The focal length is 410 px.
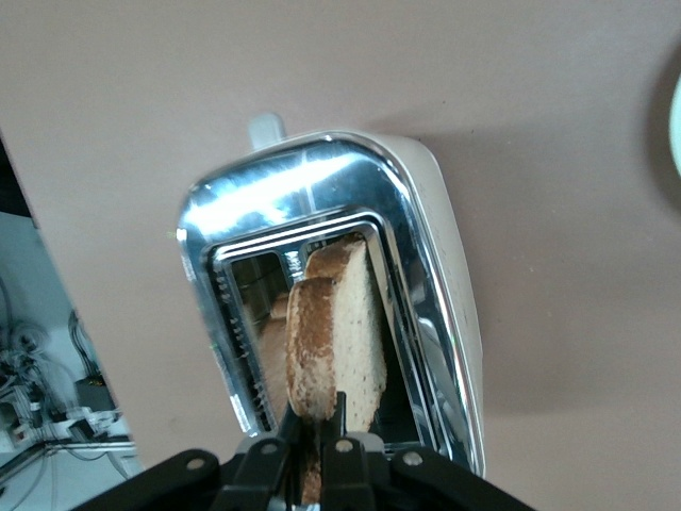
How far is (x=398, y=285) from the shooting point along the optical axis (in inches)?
8.62

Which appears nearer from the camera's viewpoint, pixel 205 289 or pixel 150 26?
pixel 205 289

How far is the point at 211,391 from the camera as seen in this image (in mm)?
516

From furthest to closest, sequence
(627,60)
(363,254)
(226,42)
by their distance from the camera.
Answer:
(226,42) > (627,60) > (363,254)

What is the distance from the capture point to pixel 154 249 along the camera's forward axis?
483mm

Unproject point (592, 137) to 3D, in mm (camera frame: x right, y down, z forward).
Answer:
(201, -99, 332)

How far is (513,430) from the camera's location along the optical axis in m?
0.418

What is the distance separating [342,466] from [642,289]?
0.355 m

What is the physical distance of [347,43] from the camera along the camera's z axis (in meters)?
0.365

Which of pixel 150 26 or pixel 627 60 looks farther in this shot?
pixel 150 26

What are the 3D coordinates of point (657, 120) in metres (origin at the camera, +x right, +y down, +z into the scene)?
(0.242, -0.108, 0.316)

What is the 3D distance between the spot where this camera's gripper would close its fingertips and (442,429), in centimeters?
10.4

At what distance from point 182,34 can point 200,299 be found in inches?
11.66

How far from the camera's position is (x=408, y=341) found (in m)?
0.226

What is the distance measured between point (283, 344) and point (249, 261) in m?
0.060

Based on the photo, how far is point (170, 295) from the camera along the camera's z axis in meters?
0.494

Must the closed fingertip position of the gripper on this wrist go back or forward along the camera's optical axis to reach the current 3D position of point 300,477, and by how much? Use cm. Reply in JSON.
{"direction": "back", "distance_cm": 3.4}

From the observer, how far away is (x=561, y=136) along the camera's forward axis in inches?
13.29

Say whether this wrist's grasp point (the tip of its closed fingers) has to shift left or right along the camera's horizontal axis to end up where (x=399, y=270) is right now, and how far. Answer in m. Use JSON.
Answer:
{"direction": "right", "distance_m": 0.039}

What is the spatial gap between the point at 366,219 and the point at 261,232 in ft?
0.202

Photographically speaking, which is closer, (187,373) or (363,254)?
(363,254)

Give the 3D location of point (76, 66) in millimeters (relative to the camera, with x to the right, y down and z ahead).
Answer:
(-294, -212, 448)

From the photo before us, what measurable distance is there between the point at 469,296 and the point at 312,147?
189mm

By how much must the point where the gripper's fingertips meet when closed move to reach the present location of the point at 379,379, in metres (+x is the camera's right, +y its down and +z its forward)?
(0.030, 0.003, 0.061)

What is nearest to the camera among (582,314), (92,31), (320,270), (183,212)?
(320,270)

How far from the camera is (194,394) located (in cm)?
52.6

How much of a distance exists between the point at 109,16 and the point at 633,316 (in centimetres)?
58.4
